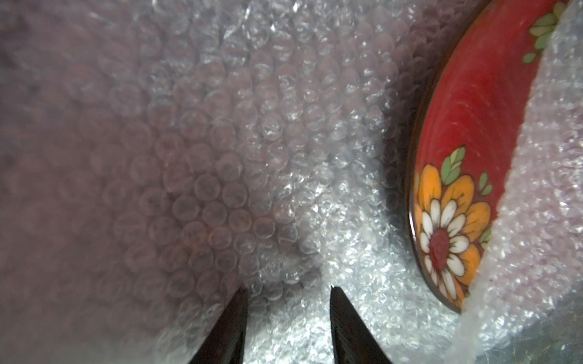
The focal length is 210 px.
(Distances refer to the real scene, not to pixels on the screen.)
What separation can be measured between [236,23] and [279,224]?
76 millimetres

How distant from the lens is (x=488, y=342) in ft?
0.476

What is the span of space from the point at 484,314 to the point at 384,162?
0.122 m

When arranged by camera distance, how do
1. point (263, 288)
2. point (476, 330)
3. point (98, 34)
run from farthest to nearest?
point (476, 330)
point (263, 288)
point (98, 34)

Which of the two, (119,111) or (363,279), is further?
(363,279)

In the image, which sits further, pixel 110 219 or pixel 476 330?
pixel 476 330

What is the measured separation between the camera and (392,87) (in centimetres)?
9.8

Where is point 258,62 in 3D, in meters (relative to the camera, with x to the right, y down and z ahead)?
(-0.013, -0.043, 0.080)

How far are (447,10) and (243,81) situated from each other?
0.333ft

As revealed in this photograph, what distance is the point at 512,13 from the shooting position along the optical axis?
0.303 ft

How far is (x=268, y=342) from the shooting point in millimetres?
102

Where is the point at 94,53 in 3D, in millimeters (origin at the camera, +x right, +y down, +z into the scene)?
(-64, -39, 67)

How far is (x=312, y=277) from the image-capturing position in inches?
4.07

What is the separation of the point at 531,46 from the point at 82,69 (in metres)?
0.193

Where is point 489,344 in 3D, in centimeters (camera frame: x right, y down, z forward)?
(13.5, 10.4, 14.6)

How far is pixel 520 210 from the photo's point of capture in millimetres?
131

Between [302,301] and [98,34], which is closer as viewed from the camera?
[98,34]

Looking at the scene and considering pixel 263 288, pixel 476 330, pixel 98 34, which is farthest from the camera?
pixel 476 330

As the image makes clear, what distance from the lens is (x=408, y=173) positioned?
0.091 meters

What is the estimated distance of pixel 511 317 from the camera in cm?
14.6

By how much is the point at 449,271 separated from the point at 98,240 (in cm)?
15.8

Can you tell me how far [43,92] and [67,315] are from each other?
0.072 metres

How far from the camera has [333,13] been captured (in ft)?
0.279
